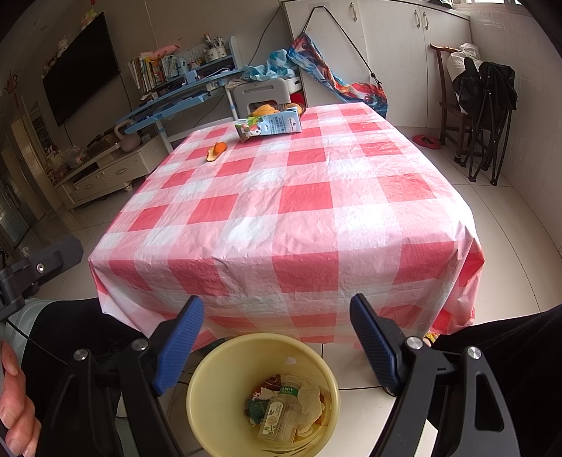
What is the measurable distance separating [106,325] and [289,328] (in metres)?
0.30

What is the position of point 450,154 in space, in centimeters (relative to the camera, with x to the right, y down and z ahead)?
(103.7, -47.0, 104.7)

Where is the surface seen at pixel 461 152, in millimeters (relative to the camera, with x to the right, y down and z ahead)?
(1011, -441, 921)

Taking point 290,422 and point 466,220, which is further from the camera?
point 290,422

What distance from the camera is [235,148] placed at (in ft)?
1.35

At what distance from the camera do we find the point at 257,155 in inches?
14.20

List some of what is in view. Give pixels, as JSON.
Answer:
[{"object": "dark screen", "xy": [82, 66]}, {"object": "small clear bottle", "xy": [279, 417]}]

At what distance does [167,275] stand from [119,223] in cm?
16.8

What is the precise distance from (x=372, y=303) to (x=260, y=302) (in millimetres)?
123

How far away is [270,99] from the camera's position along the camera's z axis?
1141 millimetres

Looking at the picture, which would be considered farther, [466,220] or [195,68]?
[195,68]

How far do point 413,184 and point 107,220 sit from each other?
70.71 inches

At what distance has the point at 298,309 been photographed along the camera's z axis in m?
0.24

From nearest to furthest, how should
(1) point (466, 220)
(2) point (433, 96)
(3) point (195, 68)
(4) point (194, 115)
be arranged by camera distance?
(1) point (466, 220) < (2) point (433, 96) < (3) point (195, 68) < (4) point (194, 115)

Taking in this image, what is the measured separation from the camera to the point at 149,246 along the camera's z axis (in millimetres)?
234

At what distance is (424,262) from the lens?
0.575ft

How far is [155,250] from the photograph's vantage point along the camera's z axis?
8.87 inches

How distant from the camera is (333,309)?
0.24 metres
